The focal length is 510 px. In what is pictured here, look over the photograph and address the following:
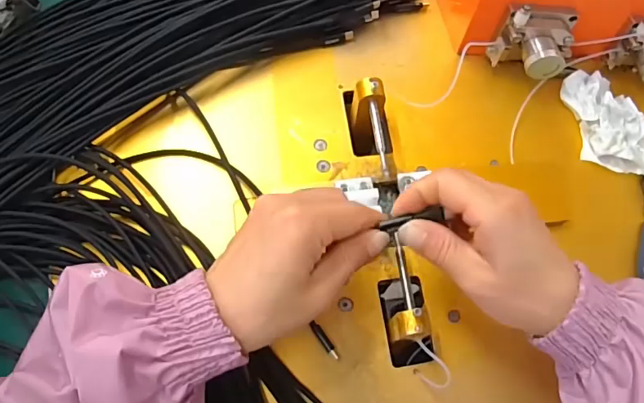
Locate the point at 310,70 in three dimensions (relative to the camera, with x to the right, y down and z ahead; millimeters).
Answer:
(-11, -107, 402)

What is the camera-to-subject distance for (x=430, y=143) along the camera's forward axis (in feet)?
1.242

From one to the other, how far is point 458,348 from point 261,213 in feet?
0.557

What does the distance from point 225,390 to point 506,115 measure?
29.7 cm

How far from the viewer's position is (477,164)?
37.4cm

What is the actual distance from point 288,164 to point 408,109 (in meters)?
0.104

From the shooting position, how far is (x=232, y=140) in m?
0.375

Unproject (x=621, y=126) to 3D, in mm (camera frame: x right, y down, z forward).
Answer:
(259, -74, 382)

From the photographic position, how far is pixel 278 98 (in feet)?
1.288

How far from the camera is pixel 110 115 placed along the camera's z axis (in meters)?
0.359

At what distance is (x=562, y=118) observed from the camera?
0.394 meters

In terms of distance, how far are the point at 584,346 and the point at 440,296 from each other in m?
0.117

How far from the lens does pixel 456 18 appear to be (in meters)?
0.432

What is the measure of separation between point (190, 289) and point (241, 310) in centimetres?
3.1

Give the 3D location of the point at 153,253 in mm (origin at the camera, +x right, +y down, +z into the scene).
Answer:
(-114, 32, 324)

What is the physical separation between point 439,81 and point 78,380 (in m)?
0.340

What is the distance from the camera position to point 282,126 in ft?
1.254

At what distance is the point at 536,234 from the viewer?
240 mm
